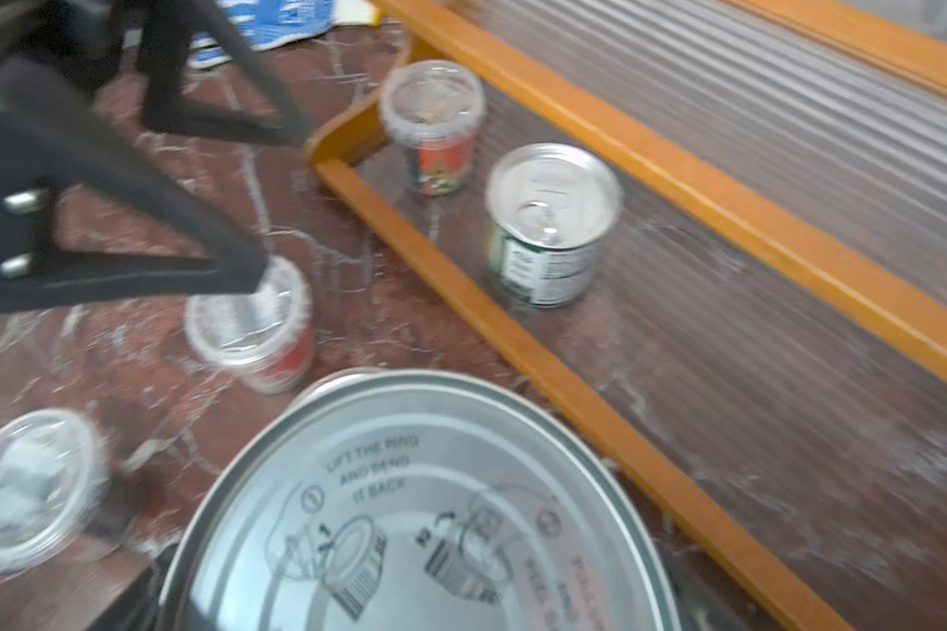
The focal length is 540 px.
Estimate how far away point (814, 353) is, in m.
0.33
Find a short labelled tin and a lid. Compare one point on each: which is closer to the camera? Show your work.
Short labelled tin: pixel (552, 191), depth ≈ 31.7 cm
Lid: pixel (28, 492), depth ≈ 26.6 cm
Depths: 26.6 < 31.7
Closer to the camera: lid
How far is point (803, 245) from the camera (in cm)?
18.7
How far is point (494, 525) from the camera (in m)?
0.08
